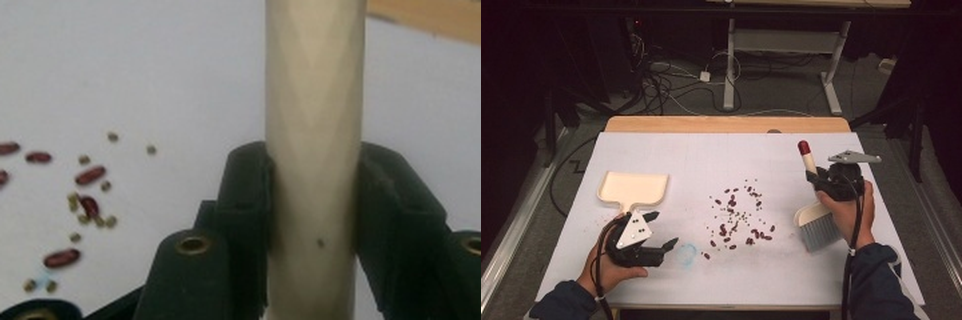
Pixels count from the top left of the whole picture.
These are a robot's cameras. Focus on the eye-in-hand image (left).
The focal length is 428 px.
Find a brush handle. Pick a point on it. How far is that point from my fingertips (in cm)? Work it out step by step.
Where the fingertips would meet: pixel (309, 191), depth ≈ 11.2 cm
Brush handle: pixel (315, 128), depth ≈ 8.9 cm
Ahead = object depth - fingertip depth = 8.9 - 11.2 = -2.3 cm
Right of the fingertips ≈ -0.1 cm
Down from the fingertips ≈ -1.4 cm
Distance = √(ahead² + right² + down²) = √((-2.3)² + (-0.1)² + (-1.4)²) = 2.7 cm
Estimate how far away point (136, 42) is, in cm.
31.3
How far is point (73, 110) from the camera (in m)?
0.27
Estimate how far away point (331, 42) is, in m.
0.09
